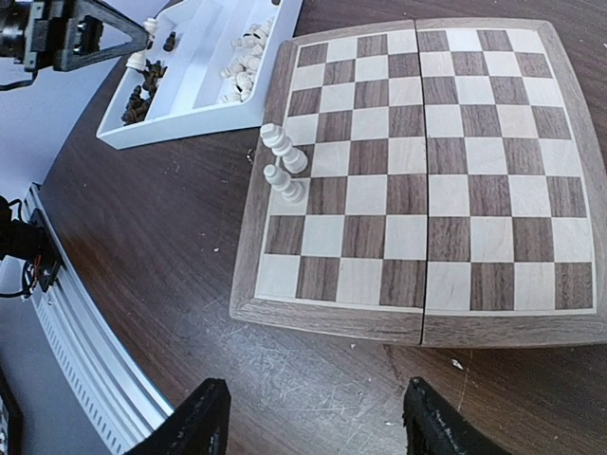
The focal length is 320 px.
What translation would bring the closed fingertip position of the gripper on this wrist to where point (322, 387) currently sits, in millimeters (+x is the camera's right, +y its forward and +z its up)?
(9, 127, -67)

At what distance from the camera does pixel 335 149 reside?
9.69 inches

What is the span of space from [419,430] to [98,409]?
38.9 centimetres

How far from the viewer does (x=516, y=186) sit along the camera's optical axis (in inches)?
7.37

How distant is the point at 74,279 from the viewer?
1.200 feet

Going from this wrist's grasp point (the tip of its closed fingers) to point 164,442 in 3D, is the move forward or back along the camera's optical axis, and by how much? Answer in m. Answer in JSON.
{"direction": "back", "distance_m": 0.036}

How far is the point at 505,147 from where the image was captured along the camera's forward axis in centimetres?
19.7

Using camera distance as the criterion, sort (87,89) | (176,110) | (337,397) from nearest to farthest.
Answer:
(337,397) < (176,110) < (87,89)

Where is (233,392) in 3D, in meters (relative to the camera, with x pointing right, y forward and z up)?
(-0.062, 0.241, -0.142)

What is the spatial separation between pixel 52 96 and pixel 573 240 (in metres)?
0.814

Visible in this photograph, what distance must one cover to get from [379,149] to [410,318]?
12.3 cm

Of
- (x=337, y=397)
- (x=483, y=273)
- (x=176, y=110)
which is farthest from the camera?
(x=176, y=110)

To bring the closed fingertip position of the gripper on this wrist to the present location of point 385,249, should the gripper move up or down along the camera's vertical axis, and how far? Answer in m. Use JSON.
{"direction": "up", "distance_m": 0.038}

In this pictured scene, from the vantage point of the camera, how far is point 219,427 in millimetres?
83

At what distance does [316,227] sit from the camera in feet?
0.760

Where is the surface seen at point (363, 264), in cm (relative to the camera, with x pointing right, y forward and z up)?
(3.7, 21.1, -2.7)

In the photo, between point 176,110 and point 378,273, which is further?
point 176,110

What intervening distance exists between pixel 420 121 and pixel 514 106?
0.079 meters

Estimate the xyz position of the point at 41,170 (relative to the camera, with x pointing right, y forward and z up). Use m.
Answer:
(-0.589, 0.534, 0.120)

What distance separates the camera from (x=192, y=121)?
31.7 cm

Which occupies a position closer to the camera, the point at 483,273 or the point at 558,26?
the point at 483,273

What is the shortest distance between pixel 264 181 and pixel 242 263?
0.070 metres

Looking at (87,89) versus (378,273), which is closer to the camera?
(378,273)

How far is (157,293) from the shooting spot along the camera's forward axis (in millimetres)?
301

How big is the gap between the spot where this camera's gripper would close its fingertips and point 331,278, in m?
0.127

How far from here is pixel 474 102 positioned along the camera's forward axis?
0.705 feet

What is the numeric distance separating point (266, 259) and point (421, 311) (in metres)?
0.118
